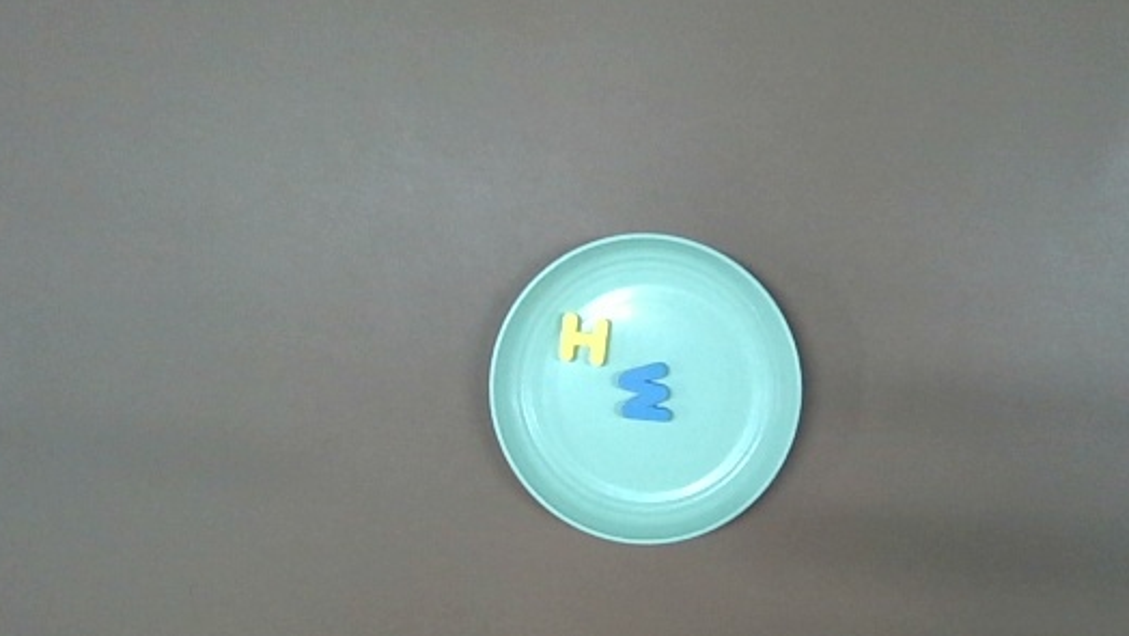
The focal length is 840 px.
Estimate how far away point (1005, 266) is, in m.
0.533
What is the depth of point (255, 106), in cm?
54.3
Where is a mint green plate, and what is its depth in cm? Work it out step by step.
Pixel: (714, 471)
Edge pixels: (488, 389), (802, 389)
Size in pixels = 802 − 488 = 314 px
Physical size ≈ 20.1 cm
Depth = focal length × physical size ÷ size in pixels = 840 × 20.1 ÷ 314 = 53.8 cm
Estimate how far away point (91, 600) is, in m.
0.609
